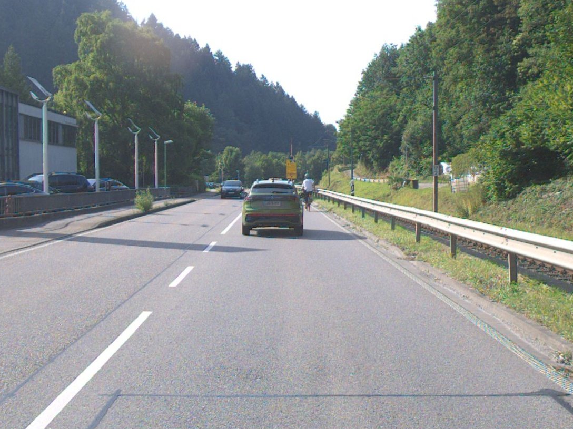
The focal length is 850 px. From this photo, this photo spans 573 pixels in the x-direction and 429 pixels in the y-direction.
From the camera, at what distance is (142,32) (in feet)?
257

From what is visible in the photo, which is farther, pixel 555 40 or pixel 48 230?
pixel 555 40

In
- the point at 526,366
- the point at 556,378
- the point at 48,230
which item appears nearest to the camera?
the point at 556,378

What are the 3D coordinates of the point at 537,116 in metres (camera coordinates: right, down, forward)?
(11.88, -4.41, 39.88)

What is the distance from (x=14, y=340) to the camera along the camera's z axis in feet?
26.8

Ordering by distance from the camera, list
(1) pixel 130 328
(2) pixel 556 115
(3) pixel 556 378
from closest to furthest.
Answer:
(3) pixel 556 378 → (1) pixel 130 328 → (2) pixel 556 115

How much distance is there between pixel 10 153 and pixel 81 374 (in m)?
43.2

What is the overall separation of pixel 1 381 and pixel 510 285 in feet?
22.2

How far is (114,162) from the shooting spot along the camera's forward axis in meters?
74.4

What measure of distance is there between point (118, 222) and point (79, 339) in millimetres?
21648

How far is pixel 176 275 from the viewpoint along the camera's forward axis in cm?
1372

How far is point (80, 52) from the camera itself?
2956 inches

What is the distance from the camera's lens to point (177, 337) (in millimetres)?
8333

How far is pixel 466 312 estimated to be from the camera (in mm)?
9856

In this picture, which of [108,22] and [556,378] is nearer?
[556,378]

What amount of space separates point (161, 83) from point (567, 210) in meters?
48.8

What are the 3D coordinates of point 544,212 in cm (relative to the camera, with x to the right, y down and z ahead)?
(1122, -7, 3685)

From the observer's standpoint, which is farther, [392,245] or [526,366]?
[392,245]

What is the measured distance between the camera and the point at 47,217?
28016 mm

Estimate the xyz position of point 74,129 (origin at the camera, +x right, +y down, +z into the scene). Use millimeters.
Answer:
(-16965, -6517, 68163)

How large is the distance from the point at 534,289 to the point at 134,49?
66.5 meters

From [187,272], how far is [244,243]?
6.35 m

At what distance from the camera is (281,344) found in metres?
8.09
